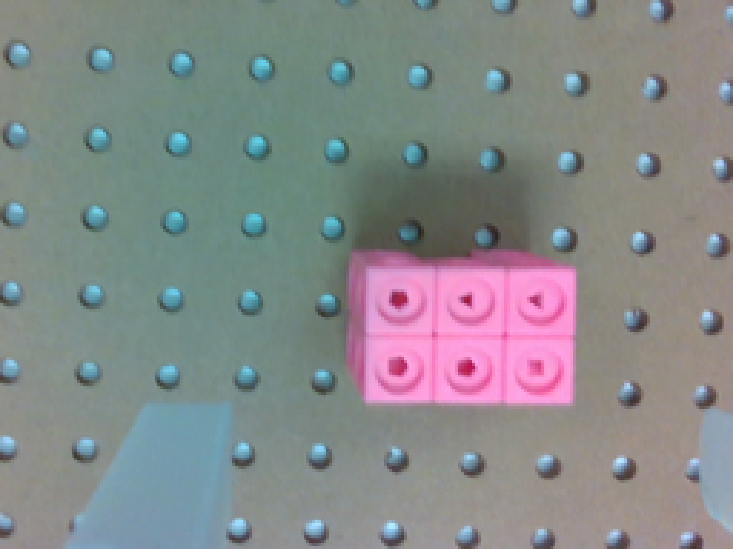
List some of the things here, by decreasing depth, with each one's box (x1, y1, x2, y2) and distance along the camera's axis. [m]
1. pink toy block: [435, 337, 504, 403]; 0.253 m
2. pink toy block: [504, 337, 576, 406]; 0.250 m
3. pink toy block: [435, 263, 507, 337]; 0.248 m
4. pink toy block: [349, 252, 435, 337]; 0.247 m
5. pink toy block: [349, 332, 432, 403]; 0.247 m

